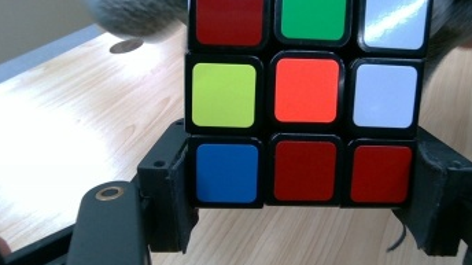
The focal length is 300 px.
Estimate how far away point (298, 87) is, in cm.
8.1
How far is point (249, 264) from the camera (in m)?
0.171
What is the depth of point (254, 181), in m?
0.084
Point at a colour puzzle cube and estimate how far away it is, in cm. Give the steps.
Position in the image: (308, 36)
Edge pixels: (185, 87), (420, 87)
Size in the image = 420 − 185 = 235 px
Actual size ≈ 6.4 cm
Depth = focal length × actual size / size in the image = 300 × 6.4 / 235 = 8.2 cm
